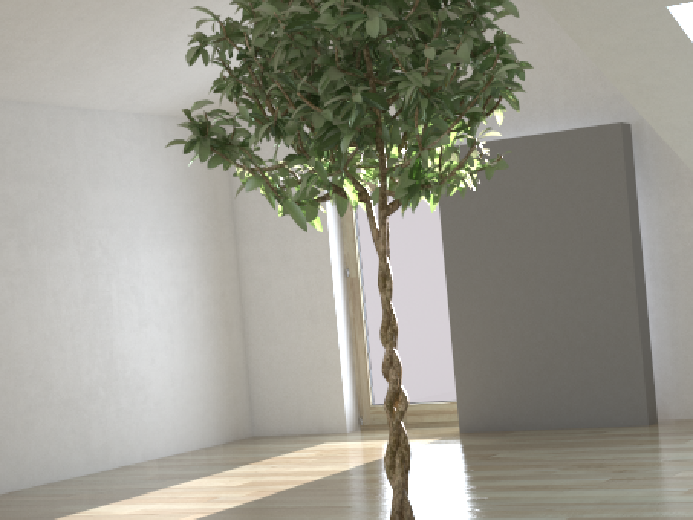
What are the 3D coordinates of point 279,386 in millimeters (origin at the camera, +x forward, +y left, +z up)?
(12031, 564, -1094)

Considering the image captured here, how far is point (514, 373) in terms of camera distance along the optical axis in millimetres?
10361

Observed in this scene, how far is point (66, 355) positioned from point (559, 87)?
13.8 ft

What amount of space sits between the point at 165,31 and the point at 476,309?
307 centimetres

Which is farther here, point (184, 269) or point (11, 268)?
point (184, 269)

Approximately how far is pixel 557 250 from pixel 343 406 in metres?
2.58

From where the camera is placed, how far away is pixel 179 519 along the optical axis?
781cm

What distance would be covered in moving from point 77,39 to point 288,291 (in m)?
3.08

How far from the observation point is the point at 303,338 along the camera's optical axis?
11874mm

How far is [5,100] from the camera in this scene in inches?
406

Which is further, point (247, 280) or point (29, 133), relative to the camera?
point (247, 280)

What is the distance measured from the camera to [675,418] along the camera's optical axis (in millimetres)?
9946

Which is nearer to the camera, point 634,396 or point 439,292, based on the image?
point 634,396

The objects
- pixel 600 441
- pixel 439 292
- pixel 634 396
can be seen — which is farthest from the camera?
pixel 439 292

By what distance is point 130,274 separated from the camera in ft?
36.7

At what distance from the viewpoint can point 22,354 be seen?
1023 cm

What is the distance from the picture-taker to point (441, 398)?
11.4 meters

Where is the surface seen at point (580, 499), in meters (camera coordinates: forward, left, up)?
(6.87, -1.19, -1.23)

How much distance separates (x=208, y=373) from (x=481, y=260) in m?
2.71

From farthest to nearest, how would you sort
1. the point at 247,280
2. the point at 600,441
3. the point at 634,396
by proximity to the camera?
the point at 247,280, the point at 634,396, the point at 600,441

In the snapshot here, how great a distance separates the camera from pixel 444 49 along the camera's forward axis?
2736 mm

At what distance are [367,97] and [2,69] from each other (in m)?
7.56

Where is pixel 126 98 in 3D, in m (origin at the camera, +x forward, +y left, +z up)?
(11.05, 1.68, 1.25)
